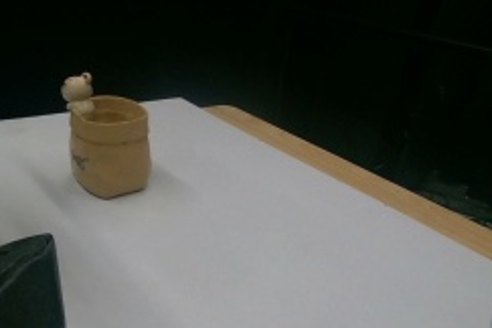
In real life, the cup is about 10.1 centimetres long.
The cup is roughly 7.2 centimetres across.
